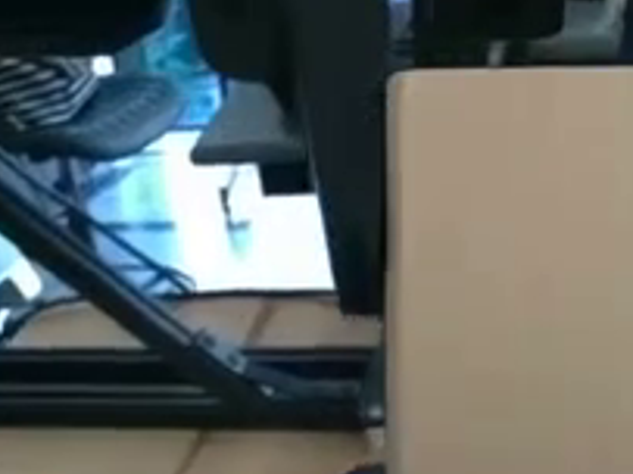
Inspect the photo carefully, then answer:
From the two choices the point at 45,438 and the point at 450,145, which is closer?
the point at 450,145

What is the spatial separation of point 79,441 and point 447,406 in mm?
612

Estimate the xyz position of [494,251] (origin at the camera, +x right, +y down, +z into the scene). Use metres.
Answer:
(0.016, 0.001, 0.091)

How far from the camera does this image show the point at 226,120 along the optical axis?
3.426 feet

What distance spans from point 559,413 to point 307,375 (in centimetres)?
60.4

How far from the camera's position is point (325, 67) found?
0.13 metres

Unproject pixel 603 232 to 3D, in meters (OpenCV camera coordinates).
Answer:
(0.026, 0.000, 0.089)

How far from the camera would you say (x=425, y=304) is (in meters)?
0.09

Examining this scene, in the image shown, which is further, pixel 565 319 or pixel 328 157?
pixel 328 157

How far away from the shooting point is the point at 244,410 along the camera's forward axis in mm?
648

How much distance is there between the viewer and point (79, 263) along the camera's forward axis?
62.5 cm

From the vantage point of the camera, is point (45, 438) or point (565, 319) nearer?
point (565, 319)

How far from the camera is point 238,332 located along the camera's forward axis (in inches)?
30.31

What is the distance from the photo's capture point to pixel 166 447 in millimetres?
645

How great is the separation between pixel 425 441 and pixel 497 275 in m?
0.02

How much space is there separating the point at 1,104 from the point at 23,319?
52.96 inches

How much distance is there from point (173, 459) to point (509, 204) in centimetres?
57.0

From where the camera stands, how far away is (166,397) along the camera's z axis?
2.198ft

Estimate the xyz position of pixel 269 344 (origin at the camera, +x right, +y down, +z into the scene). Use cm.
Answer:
(-3.2, 8.0, 74.8)

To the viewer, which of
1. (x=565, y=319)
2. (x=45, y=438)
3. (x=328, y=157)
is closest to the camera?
(x=565, y=319)

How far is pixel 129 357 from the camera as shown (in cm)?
71.1

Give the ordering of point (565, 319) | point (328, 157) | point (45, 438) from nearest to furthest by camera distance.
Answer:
point (565, 319), point (328, 157), point (45, 438)
